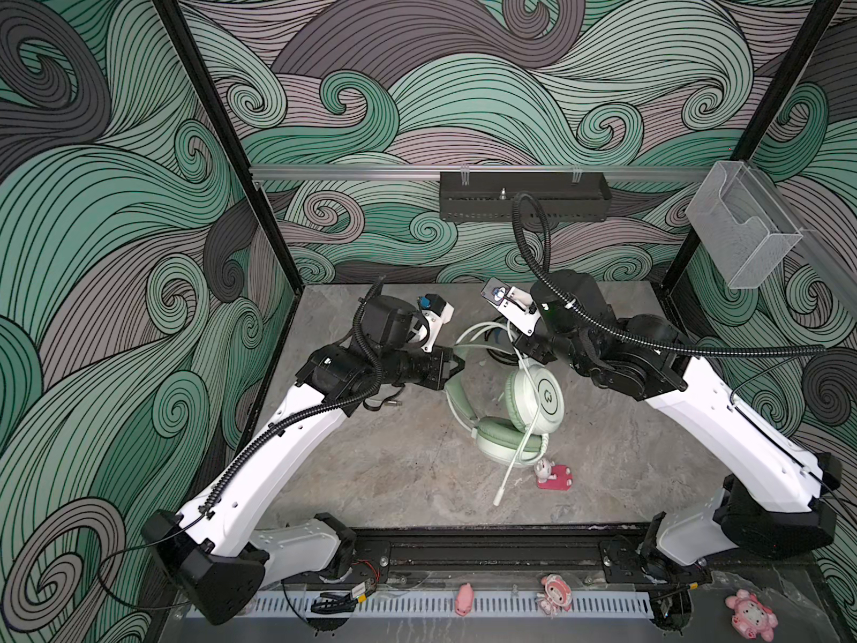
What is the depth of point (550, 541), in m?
0.79
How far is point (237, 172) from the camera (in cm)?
96.0
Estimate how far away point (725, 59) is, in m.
0.81
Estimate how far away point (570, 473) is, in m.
0.85
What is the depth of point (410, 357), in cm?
58.4
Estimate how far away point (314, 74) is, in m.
0.83
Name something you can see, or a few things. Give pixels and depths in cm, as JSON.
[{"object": "pink pig plush toy", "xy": [745, 607], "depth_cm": 67.4}, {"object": "small pink figure toy", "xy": [465, 599], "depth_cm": 70.0}, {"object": "white slotted cable duct", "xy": [602, 602], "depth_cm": 71.2}, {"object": "black base rail", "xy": [638, 551], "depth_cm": 74.9}, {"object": "pink white doll toy", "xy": [557, 595], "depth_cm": 68.5}]
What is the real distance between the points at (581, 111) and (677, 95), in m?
0.21
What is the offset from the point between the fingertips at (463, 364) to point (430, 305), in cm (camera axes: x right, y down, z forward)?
-5.2, -10.4, -7.3
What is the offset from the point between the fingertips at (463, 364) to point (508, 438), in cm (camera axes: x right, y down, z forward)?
6.5, 8.4, -15.4
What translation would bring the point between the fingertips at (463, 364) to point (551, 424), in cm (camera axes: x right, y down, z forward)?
12.5, 6.4, -15.6
